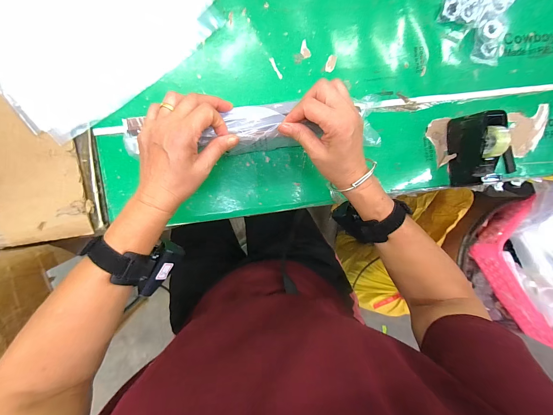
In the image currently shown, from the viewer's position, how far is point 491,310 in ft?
2.136

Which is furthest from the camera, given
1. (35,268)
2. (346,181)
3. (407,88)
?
(407,88)

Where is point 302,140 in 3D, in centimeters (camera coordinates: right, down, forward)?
(3.3, -8.5, 30.4)

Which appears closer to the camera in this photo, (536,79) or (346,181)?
(346,181)

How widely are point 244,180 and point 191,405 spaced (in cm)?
29.0

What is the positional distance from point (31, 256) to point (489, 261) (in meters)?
0.875

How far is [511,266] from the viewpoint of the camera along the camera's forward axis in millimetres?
533

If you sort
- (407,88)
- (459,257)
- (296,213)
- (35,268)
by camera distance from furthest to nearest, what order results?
(459,257) > (296,213) > (407,88) > (35,268)

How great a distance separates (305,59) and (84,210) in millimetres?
412

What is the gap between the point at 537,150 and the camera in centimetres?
42.8

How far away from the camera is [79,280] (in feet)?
0.811

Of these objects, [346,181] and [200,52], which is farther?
[200,52]

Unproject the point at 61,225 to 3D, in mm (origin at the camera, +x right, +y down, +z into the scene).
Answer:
(-322, 28, 363)

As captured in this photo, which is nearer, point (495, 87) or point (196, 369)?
point (196, 369)

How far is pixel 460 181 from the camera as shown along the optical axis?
0.408 metres

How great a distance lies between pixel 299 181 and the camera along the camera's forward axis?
15.86 inches

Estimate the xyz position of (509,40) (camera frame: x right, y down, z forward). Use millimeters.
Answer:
(397, -285, 413)

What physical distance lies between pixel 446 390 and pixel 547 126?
0.508 m

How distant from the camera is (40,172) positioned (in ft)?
1.177

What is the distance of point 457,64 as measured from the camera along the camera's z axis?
16.11 inches

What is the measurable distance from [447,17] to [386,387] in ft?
1.759

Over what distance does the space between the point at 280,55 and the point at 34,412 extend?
1.618 feet

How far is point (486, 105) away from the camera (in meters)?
0.413
